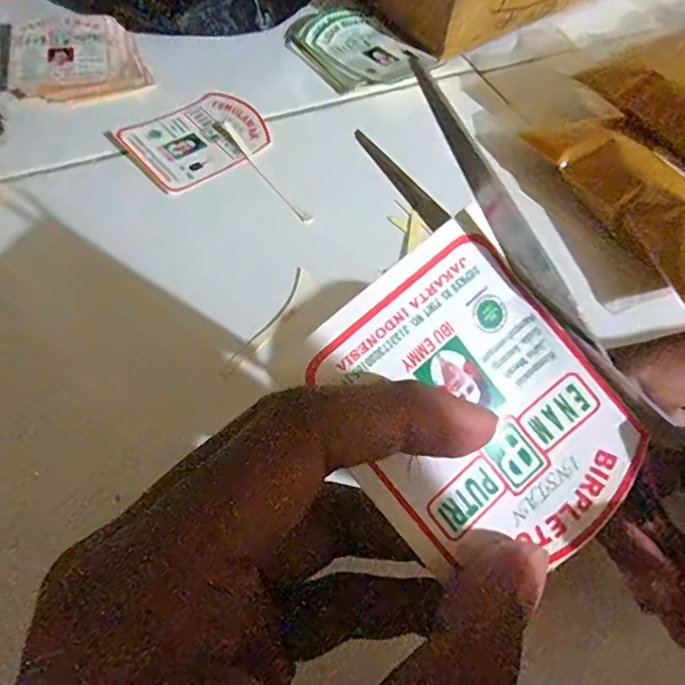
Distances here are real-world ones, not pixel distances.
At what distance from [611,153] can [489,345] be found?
201mm

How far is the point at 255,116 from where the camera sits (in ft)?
0.986

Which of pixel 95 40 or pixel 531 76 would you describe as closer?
pixel 95 40

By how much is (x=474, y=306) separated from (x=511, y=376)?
0.019m

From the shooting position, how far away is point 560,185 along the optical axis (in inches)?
11.14

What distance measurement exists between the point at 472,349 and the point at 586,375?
0.028 meters

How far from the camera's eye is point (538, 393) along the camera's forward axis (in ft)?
0.417

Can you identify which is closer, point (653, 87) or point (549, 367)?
point (549, 367)

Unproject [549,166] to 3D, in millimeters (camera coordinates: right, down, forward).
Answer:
(110, -94, 288)

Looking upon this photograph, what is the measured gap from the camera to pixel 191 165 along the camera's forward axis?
0.925 ft

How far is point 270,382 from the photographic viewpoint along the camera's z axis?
222 millimetres

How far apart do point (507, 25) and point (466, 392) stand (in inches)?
12.32

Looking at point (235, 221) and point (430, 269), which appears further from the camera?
point (235, 221)

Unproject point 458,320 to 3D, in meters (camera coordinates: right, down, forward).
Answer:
(0.027, -0.005, 0.124)

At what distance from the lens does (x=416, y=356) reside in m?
0.121

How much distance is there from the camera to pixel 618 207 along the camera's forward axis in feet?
0.876

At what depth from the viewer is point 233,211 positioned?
1.060 ft

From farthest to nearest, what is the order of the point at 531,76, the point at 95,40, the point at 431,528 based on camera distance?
the point at 531,76 → the point at 95,40 → the point at 431,528

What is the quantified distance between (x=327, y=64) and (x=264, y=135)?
0.076 metres

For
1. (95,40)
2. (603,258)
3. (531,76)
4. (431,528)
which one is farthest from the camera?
(531,76)

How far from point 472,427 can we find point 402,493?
2.2 centimetres

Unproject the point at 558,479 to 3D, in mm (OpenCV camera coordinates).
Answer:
(50, 32, 126)

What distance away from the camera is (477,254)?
0.414 feet
